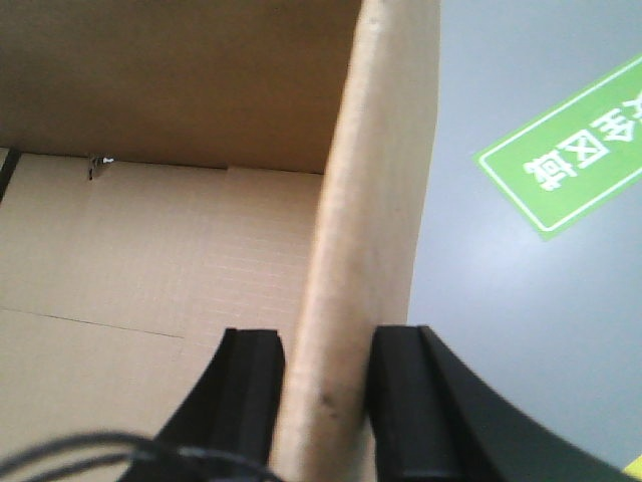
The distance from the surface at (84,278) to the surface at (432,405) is 0.341 m.
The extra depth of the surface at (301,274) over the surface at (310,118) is 0.064 m.
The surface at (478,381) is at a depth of 0.090 m.
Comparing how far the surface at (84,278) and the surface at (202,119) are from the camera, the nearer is the surface at (202,119).
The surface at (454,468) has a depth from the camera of 0.074 m.
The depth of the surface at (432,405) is 0.087 m.
